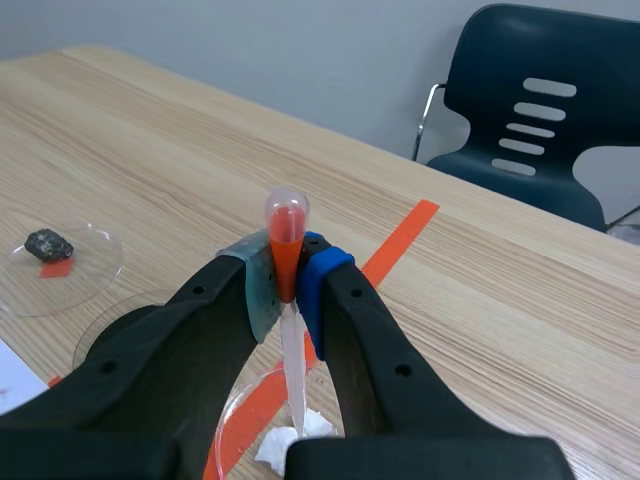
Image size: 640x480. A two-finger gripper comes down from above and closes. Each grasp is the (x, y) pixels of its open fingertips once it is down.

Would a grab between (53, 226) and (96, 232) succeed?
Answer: No

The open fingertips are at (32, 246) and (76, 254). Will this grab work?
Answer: Yes

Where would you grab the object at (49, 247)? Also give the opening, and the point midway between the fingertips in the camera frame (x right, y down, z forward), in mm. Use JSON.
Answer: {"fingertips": [[15, 246], [91, 257]], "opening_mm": 64, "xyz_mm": [-217, 11, 307]}

